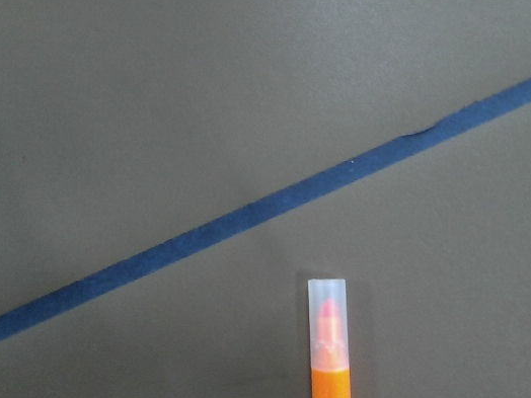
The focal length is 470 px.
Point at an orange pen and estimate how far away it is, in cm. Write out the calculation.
Pixel: (328, 311)
Edges: (311, 364), (349, 363)
Span in pixels = √((349 - 311)² + (364 - 363)²) = 38 px
Physical span ≈ 1.5 cm
Depth = focal length × physical span / span in pixels = 470 × 1.5 / 38 = 18.6 cm
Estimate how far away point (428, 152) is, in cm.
21.0
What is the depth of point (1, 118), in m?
0.214
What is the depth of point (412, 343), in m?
0.200
